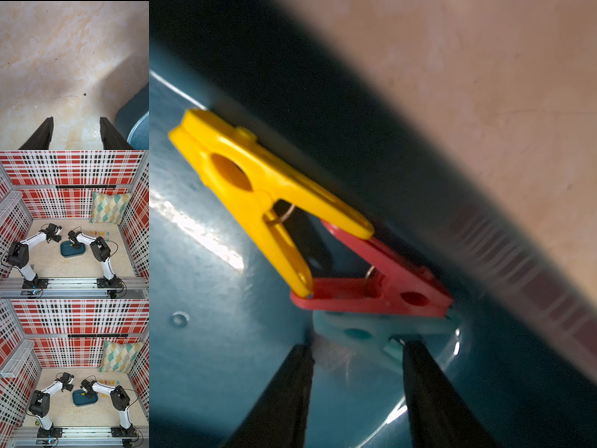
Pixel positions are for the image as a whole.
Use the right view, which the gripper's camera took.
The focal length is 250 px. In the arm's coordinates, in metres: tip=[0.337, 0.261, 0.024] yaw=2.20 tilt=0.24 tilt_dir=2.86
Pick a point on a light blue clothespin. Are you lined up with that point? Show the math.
Light blue clothespin: pixel (365, 332)
Going straight down, the gripper lands at: (351, 350)
Offset right in the picture ≈ 0.006 m
Offset up in the picture ≈ 0.008 m
Picture right, in the arm's axes = (cos(yaw), sin(yaw)) = (cos(2.20), sin(2.20)) = (-0.589, 0.808)
Picture up, in the arm's axes = (-sin(yaw), cos(yaw)) = (-0.808, -0.589)
Move = offset right × picture right + offset up × picture up = 0.006 × (-0.589, 0.808) + 0.008 × (-0.808, -0.589) = (-0.010, 0.000) m
Target = tip + move = (0.337, 0.261) + (-0.010, 0.000) = (0.327, 0.261) m
Length of the move = √((-0.010)² + 0.000²) = 0.010 m
Lined up (within 0.02 m)? 0.010 < 0.02, so yes
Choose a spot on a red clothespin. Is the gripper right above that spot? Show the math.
Red clothespin: pixel (380, 286)
Going straight down, the gripper lands at: (351, 350)
Offset right in the picture ≈ 0.010 m
Offset up in the picture ≈ 0.029 m
Picture right, in the arm's axes = (cos(yaw), sin(yaw)) = (cos(2.20), sin(2.20)) = (-0.589, 0.808)
Picture up, in the arm's axes = (-sin(yaw), cos(yaw)) = (-0.808, -0.589)
Move = offset right × picture right + offset up × picture up = 0.010 × (-0.589, 0.808) + 0.029 × (-0.808, -0.589) = (-0.029, -0.009) m
Target = tip + move = (0.337, 0.261) + (-0.029, -0.009) = (0.308, 0.252) m
Length of the move = √((-0.029)² + (-0.009)²) = 0.030 m
Lined up (within 0.02 m)? 0.030 ≥ 0.02, so no
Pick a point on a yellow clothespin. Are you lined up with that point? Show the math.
Yellow clothespin: pixel (261, 193)
Going straight down, the gripper lands at: (351, 350)
Offset right in the picture ≈ -0.027 m
Offset up in the picture ≈ 0.064 m
Picture right, in the arm's axes = (cos(yaw), sin(yaw)) = (cos(2.20), sin(2.20)) = (-0.589, 0.808)
Picture up, in the arm's axes = (-sin(yaw), cos(yaw)) = (-0.808, -0.589)
Move = offset right × picture right + offset up × picture up = -0.027 × (-0.589, 0.808) + 0.064 × (-0.808, -0.589) = (-0.036, -0.060) m
Target = tip + move = (0.337, 0.261) + (-0.036, -0.060) = (0.301, 0.201) m
Length of the move = √((-0.036)² + (-0.060)²) = 0.070 m
Lined up (within 0.02 m)? 0.070 ≥ 0.02, so no
